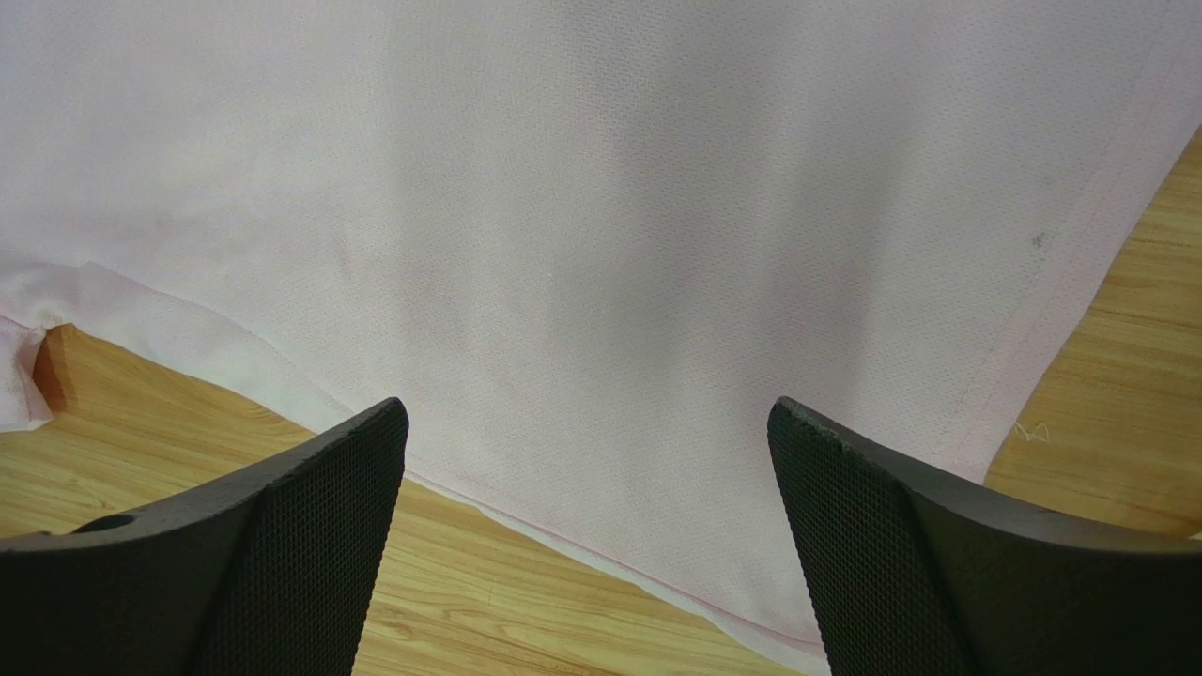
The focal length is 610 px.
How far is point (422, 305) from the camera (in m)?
0.22
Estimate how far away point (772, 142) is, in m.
0.17
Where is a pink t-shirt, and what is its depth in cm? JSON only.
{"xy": [608, 226], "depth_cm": 19.4}
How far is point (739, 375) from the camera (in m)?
0.20
